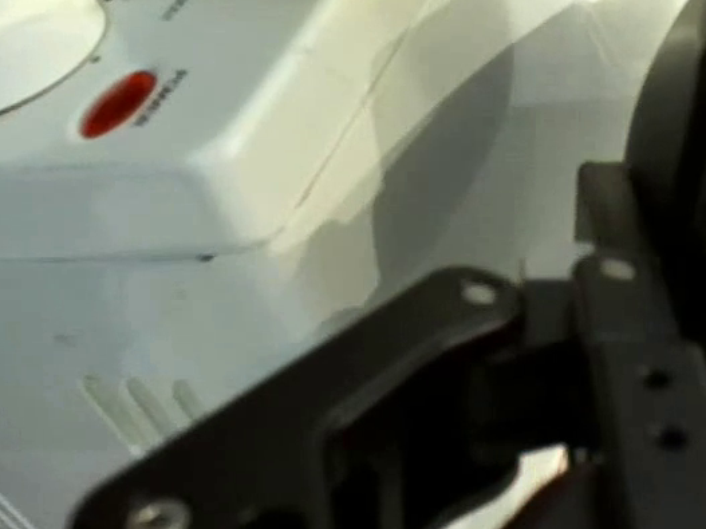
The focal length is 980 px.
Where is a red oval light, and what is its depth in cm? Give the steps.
Position in the image: (125, 95)
Opposite edges: (85, 137), (150, 72)
Span in pixels = √((150 − 85)² + (137 − 72)²) = 92 px
Physical span ≈ 1.5 cm
Depth = focal length × physical span / span in pixels = 980 × 1.5 / 92 = 16.0 cm
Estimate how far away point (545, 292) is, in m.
0.130
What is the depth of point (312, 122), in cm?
16.1
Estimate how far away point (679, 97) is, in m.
0.154
